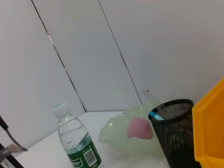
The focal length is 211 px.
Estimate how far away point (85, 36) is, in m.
0.795
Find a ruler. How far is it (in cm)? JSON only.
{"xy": [152, 98], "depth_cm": 41.0}
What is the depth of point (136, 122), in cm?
53.2
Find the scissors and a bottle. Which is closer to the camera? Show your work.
Scissors: pixel (155, 115), depth ≈ 36.9 cm
Bottle: pixel (78, 143), depth ≈ 43.0 cm
Depths: 36.9 < 43.0
Closer to the camera: scissors
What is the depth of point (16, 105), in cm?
87.3
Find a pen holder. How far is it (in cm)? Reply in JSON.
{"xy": [173, 135], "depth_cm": 36.0}
